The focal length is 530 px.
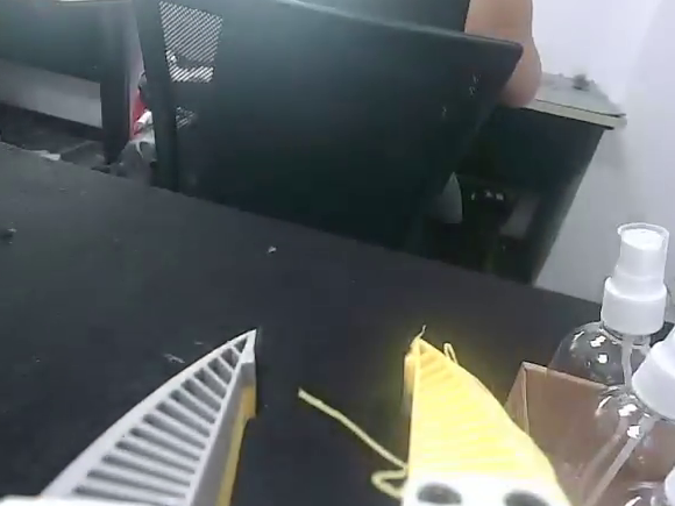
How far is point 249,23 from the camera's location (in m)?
0.674

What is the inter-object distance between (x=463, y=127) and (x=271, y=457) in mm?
578

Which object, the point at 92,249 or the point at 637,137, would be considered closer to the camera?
the point at 92,249

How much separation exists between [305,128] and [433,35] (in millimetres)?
209

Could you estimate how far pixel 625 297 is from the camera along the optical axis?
0.227m

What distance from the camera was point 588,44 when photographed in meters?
1.784

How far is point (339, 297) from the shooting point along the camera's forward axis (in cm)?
40.9

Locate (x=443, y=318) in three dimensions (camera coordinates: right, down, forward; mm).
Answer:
(81, 50, 410)

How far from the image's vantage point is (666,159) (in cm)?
154.3

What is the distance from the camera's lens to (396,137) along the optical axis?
747mm

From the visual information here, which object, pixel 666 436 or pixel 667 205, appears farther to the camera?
pixel 667 205

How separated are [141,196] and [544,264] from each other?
160.4 centimetres

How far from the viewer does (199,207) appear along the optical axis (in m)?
0.494

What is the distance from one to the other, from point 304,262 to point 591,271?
1553 millimetres

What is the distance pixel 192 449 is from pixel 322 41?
65.8 centimetres

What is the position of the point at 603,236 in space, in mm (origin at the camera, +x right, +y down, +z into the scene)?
(842, -52, 1724)

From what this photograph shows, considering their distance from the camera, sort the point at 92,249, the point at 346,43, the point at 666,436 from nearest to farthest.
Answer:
the point at 666,436, the point at 92,249, the point at 346,43

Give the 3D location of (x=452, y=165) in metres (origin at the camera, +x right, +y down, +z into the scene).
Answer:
(0.167, -0.128, 0.780)

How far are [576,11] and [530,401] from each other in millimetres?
1838

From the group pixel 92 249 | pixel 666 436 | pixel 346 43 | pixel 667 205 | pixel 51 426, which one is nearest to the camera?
pixel 666 436

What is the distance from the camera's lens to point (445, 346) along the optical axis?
0.378 meters

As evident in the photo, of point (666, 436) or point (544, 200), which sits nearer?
point (666, 436)

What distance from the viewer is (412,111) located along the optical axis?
2.368ft
